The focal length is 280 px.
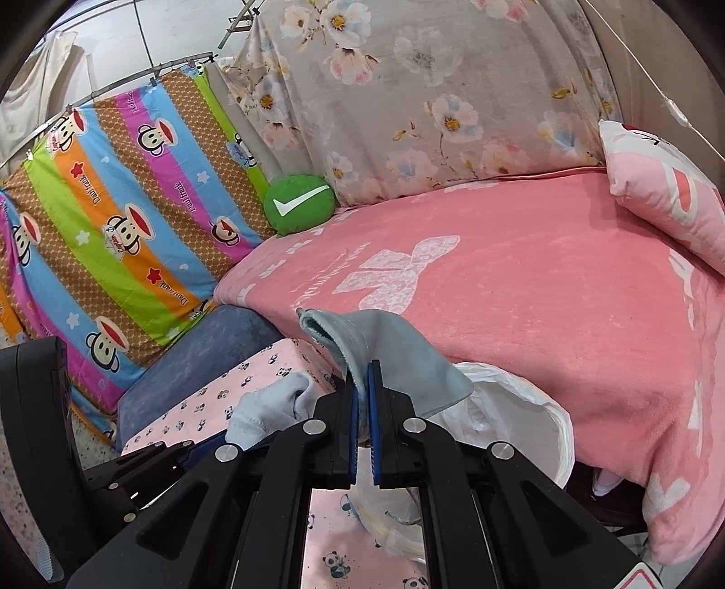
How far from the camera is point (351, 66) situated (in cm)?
70.6

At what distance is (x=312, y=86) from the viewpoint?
836 mm

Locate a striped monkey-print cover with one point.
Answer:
[113,235]

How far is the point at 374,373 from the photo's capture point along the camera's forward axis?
0.109 metres

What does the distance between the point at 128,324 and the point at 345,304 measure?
938 millimetres

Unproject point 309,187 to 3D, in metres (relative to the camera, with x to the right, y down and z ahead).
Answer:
(-0.260, -0.560, 1.242)

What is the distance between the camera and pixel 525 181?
2.216 ft

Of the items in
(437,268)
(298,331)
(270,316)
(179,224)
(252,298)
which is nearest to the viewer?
(437,268)

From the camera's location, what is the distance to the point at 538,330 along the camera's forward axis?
1.011 feet

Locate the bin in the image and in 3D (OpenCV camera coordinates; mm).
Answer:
[521,407], at (194, 126, 291)

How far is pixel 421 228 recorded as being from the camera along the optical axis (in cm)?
71.3

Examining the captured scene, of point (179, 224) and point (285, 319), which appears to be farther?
point (179, 224)

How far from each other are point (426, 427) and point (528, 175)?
89.9 cm

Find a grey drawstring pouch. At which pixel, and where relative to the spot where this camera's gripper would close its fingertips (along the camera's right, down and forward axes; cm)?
[403, 358], offset (1.8, -1.1, 0.5)

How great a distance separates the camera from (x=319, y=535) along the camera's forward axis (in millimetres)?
240

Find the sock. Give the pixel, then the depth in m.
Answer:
(271,407), 0.149 m

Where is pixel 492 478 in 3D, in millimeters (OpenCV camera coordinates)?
(34, 46, 58)

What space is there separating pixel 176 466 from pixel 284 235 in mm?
1304

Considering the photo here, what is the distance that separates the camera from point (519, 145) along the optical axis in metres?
0.634

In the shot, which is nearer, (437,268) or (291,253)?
(437,268)

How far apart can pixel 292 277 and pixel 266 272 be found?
8.49 inches
